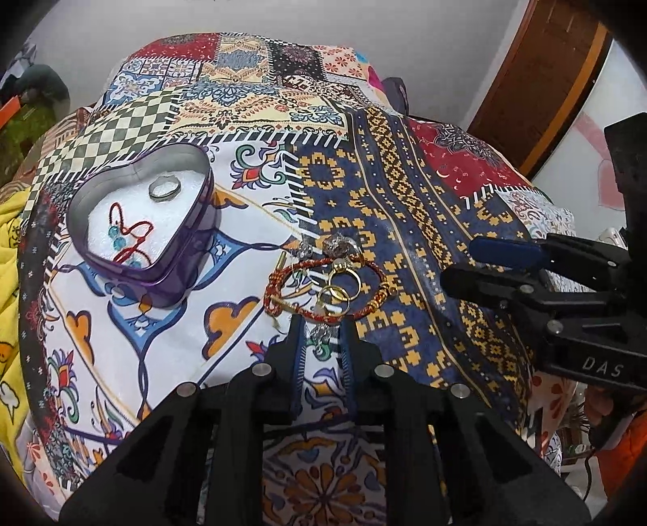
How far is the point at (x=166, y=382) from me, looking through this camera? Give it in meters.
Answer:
Somewhere near 0.081 m.
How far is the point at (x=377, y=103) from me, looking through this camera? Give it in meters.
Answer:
Somewhere near 0.492 m.
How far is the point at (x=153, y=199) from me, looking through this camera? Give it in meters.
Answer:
Somewhere near 0.114 m.
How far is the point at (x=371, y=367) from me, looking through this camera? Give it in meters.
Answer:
Somewhere near 0.081 m.
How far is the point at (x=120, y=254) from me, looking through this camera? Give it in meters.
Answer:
Somewhere near 0.089 m.
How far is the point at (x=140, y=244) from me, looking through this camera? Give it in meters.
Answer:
Somewhere near 0.095 m.
